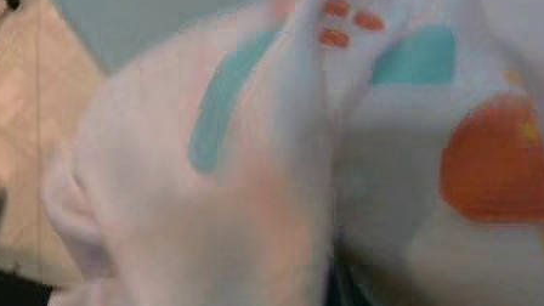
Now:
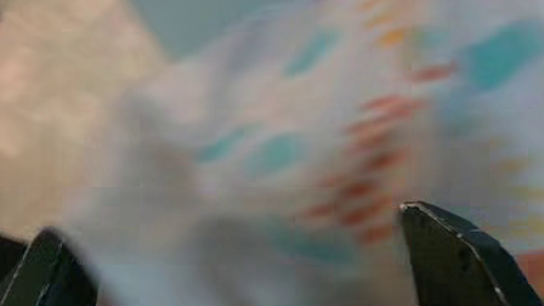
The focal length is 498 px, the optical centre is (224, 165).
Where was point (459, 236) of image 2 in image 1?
on the gripper
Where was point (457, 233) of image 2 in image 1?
on the gripper
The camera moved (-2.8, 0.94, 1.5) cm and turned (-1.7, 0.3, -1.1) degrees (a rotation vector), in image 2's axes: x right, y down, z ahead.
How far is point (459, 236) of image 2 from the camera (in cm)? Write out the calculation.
Match in image 1: it moves with the camera, so can't triangulate
Estimated depth ~ 8.5 cm
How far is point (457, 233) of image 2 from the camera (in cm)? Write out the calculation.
Match in image 1: it moves with the camera, so can't triangulate
Estimated depth ~ 8.6 cm
